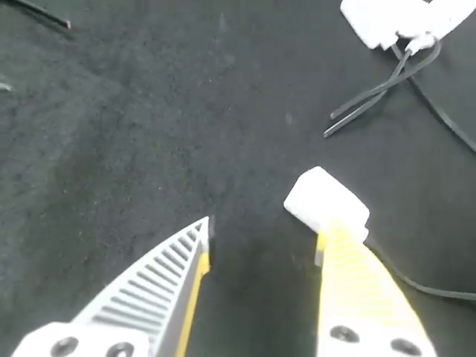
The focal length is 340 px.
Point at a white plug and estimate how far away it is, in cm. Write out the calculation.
Pixel: (326, 203)
Edge pixels: (296, 182), (365, 239)
Span in the image = √((365 − 296)² + (239 − 182)²) = 89 px
Physical span ≈ 5.7 cm
Depth = focal length × physical span / span in the image = 340 × 5.7 / 89 = 21.8 cm
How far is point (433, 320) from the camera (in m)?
0.226
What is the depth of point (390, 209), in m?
0.245
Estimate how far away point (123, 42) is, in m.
0.229
